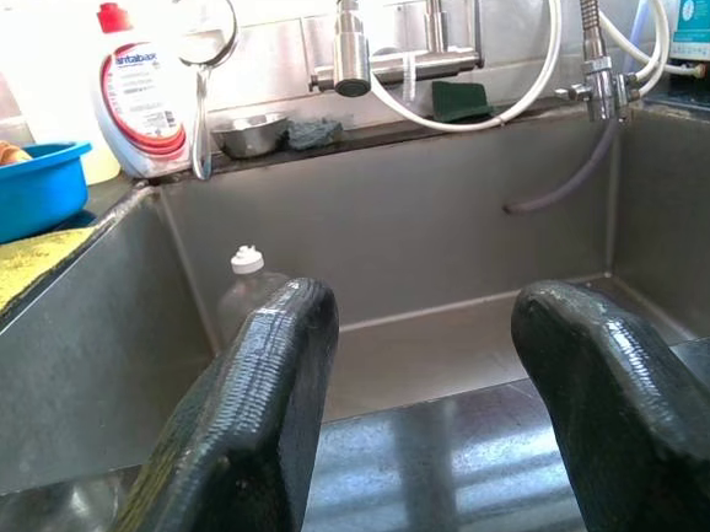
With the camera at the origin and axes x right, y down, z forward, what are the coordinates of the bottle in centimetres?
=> (-24.2, -16.1, 46.5)
